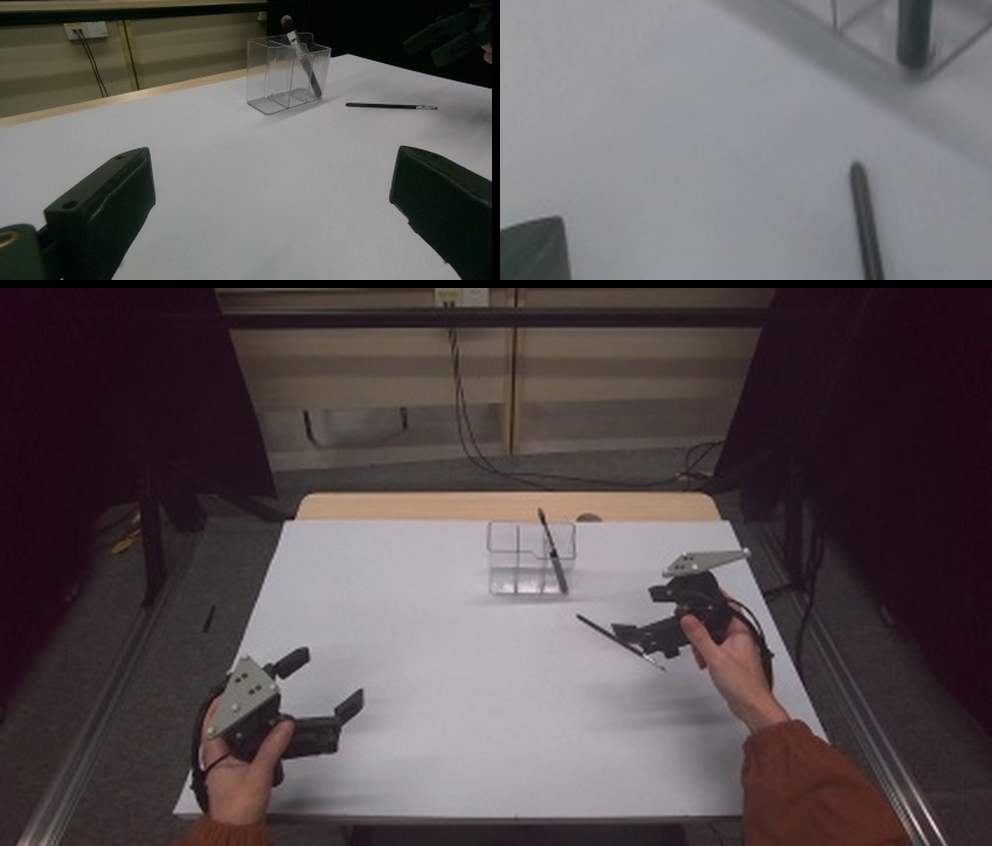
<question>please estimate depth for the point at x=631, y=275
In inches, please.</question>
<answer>Around 7.8 inches.</answer>
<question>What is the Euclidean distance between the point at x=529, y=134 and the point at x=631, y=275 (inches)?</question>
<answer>I'd say 3.1 inches.</answer>
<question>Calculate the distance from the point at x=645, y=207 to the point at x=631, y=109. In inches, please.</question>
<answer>It comes to 1.8 inches.</answer>
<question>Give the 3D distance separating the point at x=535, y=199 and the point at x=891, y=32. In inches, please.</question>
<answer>Approximately 5.5 inches.</answer>
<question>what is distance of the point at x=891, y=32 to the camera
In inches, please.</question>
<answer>8.5 inches, roughly.</answer>
